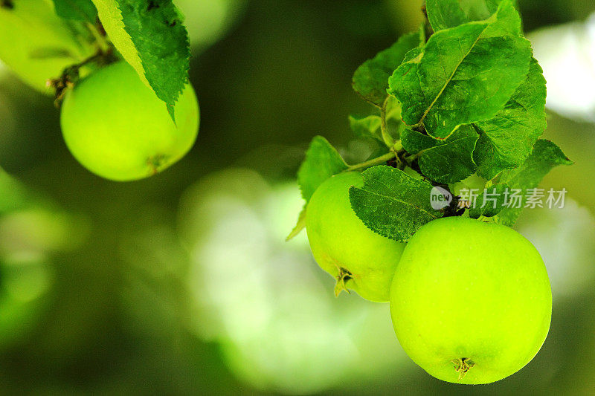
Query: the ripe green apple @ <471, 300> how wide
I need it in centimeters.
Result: 6.5
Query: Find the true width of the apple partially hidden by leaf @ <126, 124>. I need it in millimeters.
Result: 59
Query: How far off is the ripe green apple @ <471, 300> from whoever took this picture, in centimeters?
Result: 24.8
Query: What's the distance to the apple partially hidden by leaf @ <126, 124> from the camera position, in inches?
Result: 13.8
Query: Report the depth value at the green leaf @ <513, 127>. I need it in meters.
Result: 0.259
